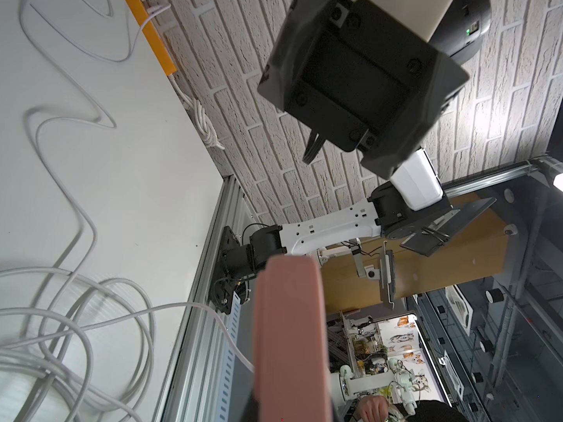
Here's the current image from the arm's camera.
> Can you tell me whether point (39, 37) or point (303, 109) is closer to the camera?
Point (303, 109).
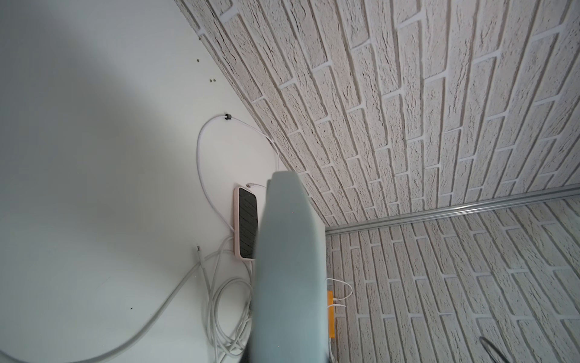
> Can you tell me whether point (459, 135) or point (54, 13) is closer to the camera?
Point (54, 13).
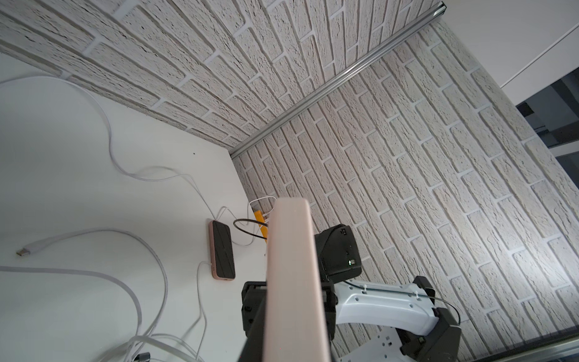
> Can you tell me whether point (412, 19) or point (128, 203) is closer to the camera?
Point (128, 203).
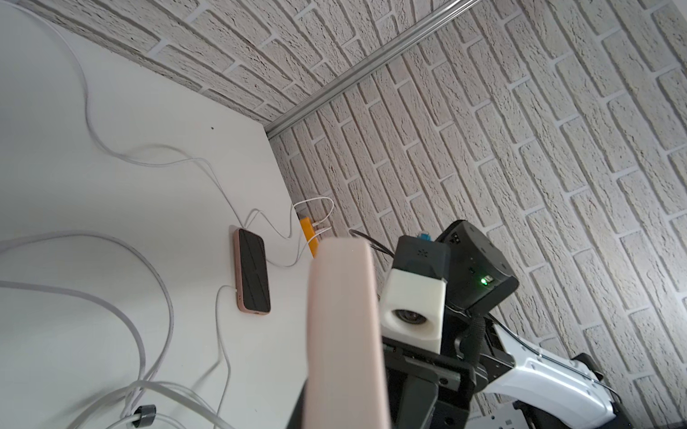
> Can you tell me whether point (83, 415) or point (10, 79) is closer to the camera?
Point (83, 415).
